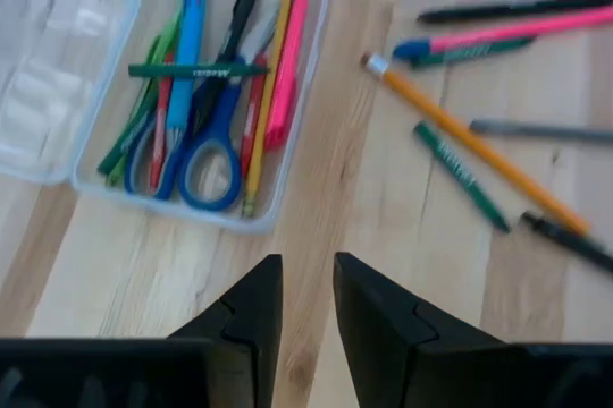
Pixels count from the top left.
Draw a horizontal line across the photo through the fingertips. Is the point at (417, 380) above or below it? Below
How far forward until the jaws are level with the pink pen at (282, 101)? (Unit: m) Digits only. 0.15
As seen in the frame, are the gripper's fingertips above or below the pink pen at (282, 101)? Below
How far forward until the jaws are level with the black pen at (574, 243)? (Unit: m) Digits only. 0.10
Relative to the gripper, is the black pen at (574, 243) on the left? Nope
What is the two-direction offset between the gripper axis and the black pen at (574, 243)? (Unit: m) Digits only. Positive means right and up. (0.17, -0.04)
